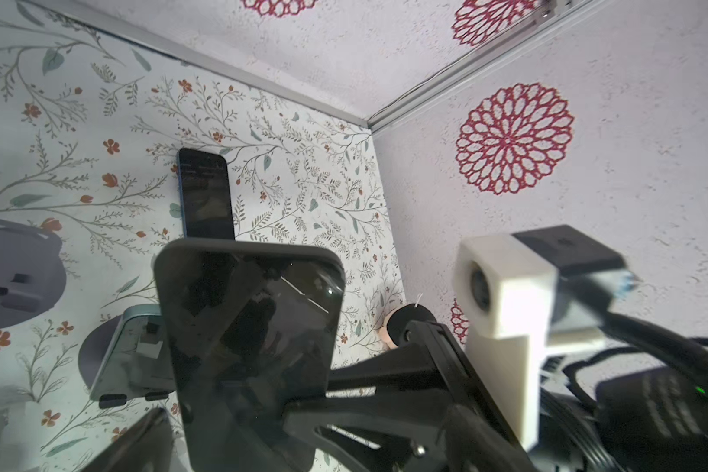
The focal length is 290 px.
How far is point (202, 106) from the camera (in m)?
0.437
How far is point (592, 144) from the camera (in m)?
0.536
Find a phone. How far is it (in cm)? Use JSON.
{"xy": [250, 300], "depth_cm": 11.4}
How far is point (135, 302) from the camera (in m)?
0.334
